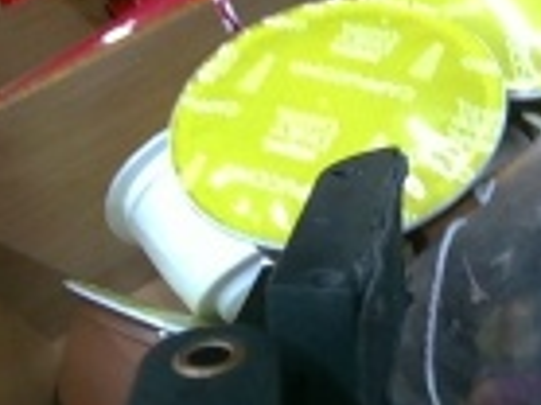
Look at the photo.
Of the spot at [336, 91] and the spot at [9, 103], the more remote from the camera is the spot at [9, 103].
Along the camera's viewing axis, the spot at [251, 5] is 0.17 m out.
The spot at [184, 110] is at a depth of 0.14 m.
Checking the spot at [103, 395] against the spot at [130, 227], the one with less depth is the spot at [103, 395].
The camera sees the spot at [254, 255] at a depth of 0.16 m.
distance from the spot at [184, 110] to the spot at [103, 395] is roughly 0.05 m
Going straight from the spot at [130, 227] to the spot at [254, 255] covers 0.03 m.
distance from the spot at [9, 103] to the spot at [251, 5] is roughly 0.05 m
